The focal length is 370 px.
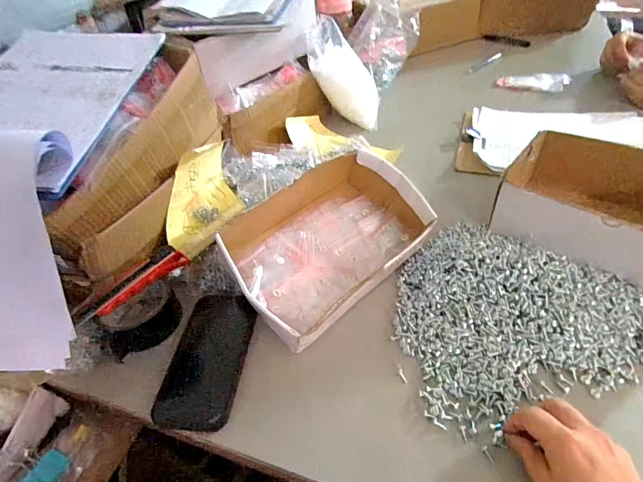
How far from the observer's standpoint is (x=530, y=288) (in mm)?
421

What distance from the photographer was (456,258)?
46.8 cm

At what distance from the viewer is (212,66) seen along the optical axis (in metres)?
0.694

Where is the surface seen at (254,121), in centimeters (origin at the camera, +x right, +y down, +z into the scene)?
(-12.2, -21.8, 68.5)

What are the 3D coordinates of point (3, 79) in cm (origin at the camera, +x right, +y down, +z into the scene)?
(-42.2, -21.5, 49.7)

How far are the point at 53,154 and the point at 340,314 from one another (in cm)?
34.4

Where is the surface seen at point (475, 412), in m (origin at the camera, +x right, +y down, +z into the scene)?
(0.149, 0.167, 0.363)

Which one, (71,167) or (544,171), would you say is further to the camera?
(544,171)

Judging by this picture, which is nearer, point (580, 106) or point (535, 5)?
point (580, 106)

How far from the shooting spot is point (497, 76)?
93.4cm

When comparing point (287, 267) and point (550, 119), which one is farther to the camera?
point (550, 119)

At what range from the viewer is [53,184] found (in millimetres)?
365

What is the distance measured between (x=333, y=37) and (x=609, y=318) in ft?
2.269

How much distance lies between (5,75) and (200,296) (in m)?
0.396

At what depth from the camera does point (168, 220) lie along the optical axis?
53.9cm

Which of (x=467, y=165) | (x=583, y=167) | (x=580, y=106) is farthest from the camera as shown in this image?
(x=580, y=106)

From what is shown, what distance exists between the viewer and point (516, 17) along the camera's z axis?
1096mm

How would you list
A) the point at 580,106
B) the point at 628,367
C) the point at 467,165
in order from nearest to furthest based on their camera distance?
the point at 628,367
the point at 467,165
the point at 580,106

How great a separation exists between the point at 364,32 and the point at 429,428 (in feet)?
2.919

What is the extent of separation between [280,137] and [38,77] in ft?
1.234

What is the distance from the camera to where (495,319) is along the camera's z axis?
0.416 meters

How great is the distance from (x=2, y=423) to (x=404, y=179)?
22.04 inches

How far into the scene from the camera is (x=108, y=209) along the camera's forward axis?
0.436 m
